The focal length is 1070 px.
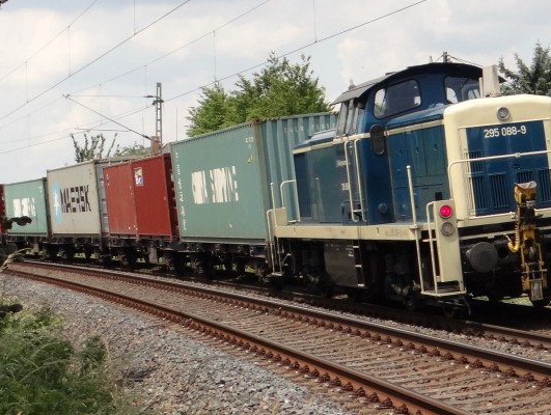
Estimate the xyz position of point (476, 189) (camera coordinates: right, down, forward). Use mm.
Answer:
(2586, -229, 13637)

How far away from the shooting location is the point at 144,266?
32055 mm

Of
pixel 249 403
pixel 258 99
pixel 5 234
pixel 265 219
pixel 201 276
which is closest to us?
pixel 249 403

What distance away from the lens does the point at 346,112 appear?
1566 centimetres

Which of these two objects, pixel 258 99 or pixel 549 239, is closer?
pixel 549 239

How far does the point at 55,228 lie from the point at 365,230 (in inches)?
945

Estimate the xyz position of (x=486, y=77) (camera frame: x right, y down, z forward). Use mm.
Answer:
(2791, -1724, 13982)

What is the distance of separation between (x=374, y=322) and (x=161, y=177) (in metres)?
13.6

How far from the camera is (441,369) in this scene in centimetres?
1047

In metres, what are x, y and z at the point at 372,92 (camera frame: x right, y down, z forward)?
(1.34, -1.59, 14.82)

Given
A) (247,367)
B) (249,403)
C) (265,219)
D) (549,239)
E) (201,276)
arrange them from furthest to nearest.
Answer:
(201,276)
(265,219)
(549,239)
(247,367)
(249,403)

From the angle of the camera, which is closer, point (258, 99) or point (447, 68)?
point (447, 68)

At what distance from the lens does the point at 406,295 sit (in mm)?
14705

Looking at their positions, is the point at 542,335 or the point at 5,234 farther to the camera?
the point at 5,234

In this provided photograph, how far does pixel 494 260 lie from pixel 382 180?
2.85 metres

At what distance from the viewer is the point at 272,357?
12.0 meters

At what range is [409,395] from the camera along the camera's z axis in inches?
343

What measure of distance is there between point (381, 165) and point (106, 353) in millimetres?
5724

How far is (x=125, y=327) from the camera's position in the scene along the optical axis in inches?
615

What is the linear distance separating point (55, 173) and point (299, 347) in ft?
82.0

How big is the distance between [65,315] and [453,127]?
24.2 ft

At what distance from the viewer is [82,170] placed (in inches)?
1295

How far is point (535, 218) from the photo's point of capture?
1316cm
